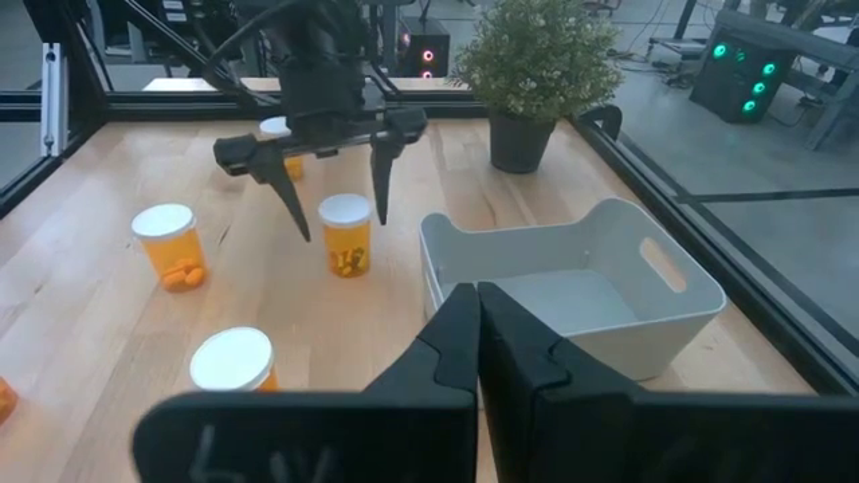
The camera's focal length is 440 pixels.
In a selfie-style mirrored version of this photo, is the pill bottle located at (165, 223) on the right side?
A: no
B: yes
-> B
Trimming the picture strip by strip from its bottom, does the white cap located at (234, 357) survive longer than the pill bottle located at (165, 223)?
A: yes
B: no
-> B
